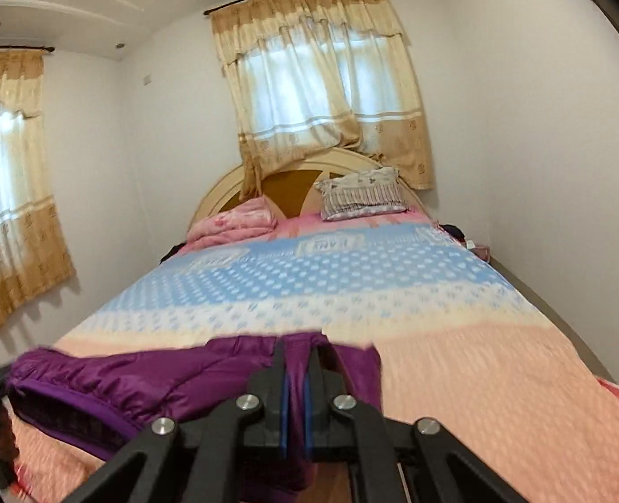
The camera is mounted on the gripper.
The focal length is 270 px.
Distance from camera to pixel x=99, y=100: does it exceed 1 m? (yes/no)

yes

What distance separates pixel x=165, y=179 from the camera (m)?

2.14

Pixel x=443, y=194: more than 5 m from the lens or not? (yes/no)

no

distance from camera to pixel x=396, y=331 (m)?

0.54

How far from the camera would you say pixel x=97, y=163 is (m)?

1.69

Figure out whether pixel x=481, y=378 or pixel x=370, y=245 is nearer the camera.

pixel x=481, y=378

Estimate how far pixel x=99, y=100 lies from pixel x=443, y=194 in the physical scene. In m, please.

3.02

